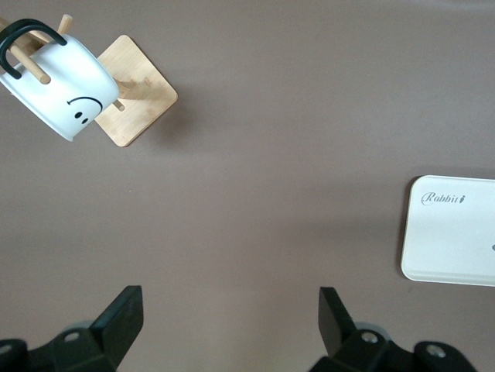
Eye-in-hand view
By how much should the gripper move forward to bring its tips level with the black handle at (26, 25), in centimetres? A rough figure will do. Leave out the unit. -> 14
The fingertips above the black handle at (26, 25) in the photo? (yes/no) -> no
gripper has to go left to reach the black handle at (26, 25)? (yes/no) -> yes
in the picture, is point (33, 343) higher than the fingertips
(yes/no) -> no
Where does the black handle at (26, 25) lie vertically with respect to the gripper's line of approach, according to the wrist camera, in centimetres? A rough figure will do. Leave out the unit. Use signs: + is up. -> 21
